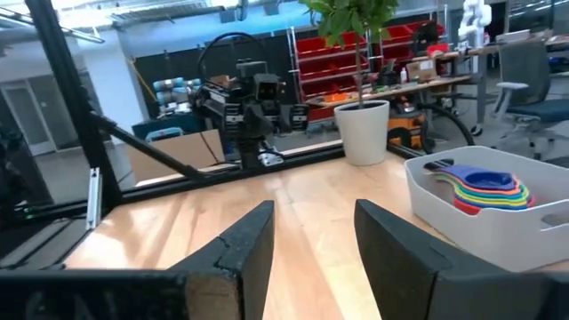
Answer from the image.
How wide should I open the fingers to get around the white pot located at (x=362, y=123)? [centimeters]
roughly 11.3 centimeters
